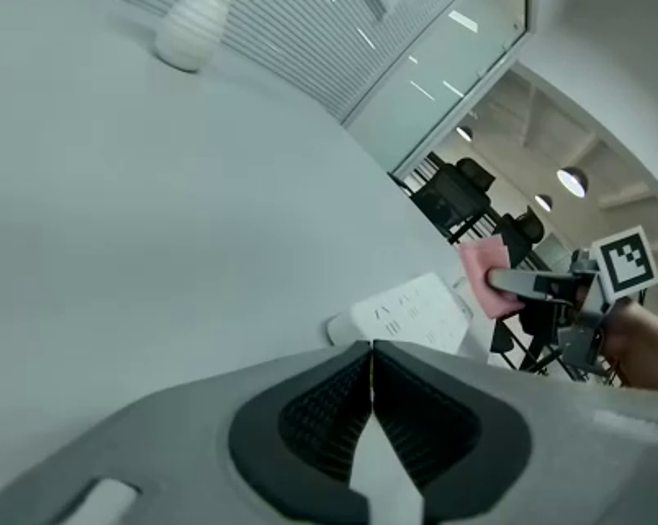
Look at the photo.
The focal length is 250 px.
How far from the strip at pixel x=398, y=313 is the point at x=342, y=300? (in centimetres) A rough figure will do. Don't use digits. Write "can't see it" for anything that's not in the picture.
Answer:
five centimetres
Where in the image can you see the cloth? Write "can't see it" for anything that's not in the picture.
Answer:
x=482, y=270
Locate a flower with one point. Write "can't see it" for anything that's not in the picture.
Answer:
can't see it
